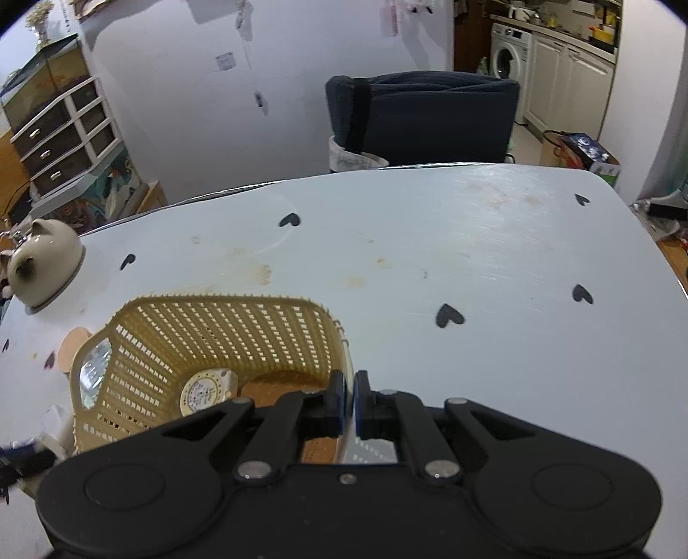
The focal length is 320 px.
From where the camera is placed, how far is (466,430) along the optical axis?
0.231 feet

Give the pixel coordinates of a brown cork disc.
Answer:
[283, 387]

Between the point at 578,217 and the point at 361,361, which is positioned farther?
the point at 578,217

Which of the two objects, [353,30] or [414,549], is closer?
[414,549]

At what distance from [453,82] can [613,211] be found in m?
0.36

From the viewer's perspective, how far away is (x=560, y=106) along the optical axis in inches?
56.36

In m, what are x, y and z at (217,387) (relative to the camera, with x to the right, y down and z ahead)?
(-0.093, 0.061, 0.204)

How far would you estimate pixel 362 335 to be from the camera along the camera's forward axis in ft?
0.93

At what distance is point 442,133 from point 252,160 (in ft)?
2.35

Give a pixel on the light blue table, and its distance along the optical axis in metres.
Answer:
(473,257), 0.322 metres

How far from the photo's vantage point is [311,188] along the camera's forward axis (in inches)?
16.55

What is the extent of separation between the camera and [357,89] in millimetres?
465

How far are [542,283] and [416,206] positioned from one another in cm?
17.7

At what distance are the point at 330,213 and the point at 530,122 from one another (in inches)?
93.13

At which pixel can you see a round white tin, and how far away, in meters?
(201, 394), 0.204 meters

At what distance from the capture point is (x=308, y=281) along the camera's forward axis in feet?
1.07

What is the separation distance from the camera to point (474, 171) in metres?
0.41

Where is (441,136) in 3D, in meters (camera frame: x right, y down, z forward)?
(0.172, -0.308, 0.535)

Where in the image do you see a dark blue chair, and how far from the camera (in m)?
(422, 115), 0.502 m

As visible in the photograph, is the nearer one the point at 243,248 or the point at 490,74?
the point at 243,248

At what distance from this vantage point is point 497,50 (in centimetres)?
182.5
